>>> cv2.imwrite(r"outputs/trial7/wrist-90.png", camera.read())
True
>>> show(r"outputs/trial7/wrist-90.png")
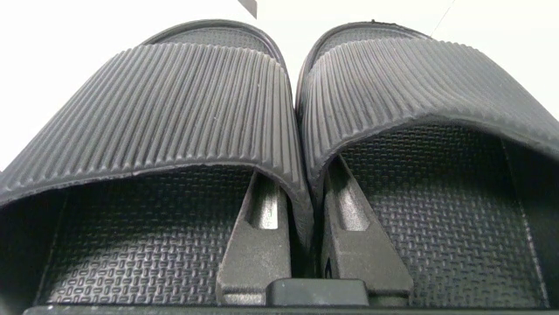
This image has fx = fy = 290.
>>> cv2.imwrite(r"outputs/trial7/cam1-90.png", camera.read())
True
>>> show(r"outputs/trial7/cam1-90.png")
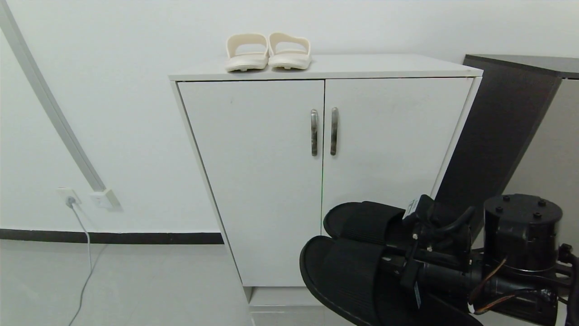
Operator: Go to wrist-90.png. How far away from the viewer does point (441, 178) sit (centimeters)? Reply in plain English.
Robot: About 11.3cm.
